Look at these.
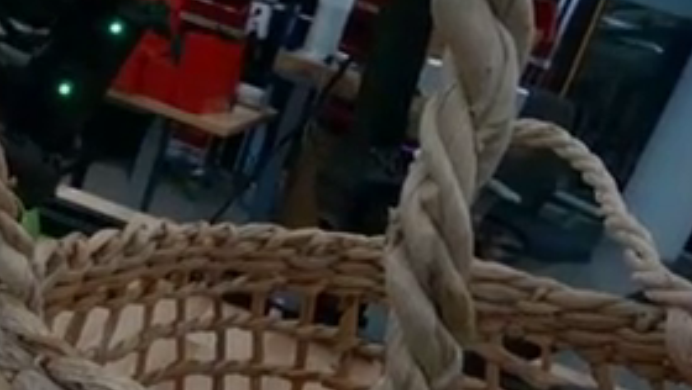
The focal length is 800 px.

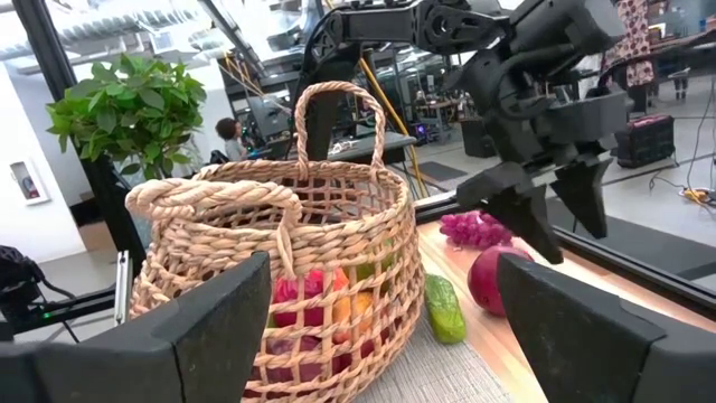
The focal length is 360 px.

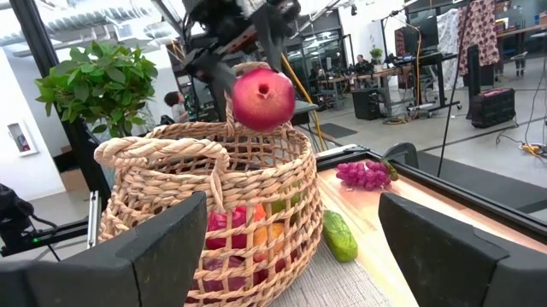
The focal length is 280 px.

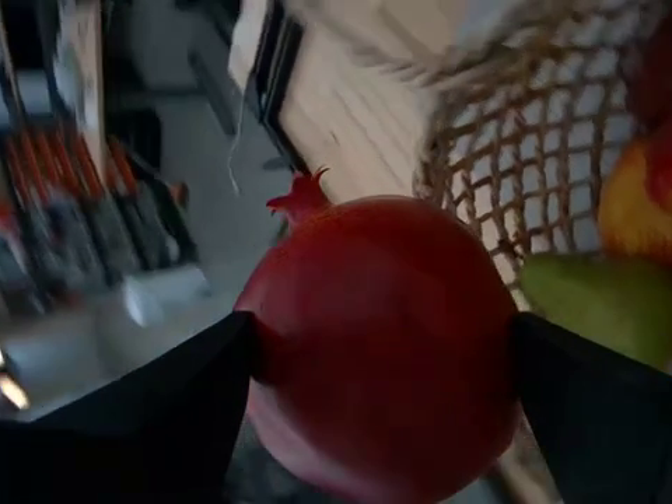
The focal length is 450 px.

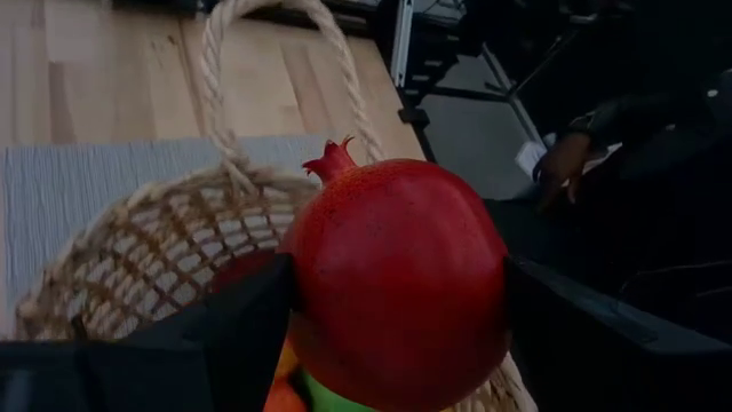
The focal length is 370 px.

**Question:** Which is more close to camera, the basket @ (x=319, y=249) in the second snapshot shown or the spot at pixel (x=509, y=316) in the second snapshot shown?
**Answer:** spot at pixel (x=509, y=316) in the second snapshot shown

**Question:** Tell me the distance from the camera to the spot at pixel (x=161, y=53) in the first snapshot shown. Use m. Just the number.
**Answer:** 2.2

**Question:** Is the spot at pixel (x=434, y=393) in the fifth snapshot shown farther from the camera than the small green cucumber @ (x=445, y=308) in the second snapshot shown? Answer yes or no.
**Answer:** No.

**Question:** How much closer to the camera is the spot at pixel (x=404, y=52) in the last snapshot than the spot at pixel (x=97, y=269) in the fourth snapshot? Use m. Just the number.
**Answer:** 3.5

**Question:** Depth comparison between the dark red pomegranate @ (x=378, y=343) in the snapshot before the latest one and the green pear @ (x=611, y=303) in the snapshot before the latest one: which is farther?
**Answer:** green pear

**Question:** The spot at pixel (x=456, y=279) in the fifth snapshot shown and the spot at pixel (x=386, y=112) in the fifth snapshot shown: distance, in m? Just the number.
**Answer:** 0.6

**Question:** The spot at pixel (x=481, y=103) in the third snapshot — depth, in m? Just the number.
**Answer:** 3.3

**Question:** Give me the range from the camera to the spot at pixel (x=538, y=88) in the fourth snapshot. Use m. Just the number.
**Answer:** 0.3

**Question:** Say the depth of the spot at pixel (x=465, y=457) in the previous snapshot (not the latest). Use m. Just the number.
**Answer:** 0.1

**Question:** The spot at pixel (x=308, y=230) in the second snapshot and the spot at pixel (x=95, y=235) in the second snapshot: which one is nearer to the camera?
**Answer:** spot at pixel (x=308, y=230) in the second snapshot

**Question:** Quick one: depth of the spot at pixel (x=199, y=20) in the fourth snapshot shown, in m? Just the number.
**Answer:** 3.1

